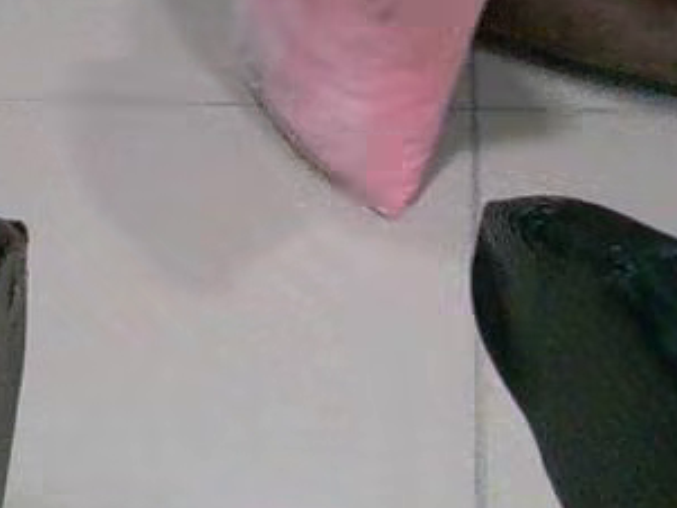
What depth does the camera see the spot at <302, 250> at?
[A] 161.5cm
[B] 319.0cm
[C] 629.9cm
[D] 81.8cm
[D]
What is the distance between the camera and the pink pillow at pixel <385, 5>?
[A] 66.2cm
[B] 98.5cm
[A]
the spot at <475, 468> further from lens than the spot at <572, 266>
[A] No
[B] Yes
[B]
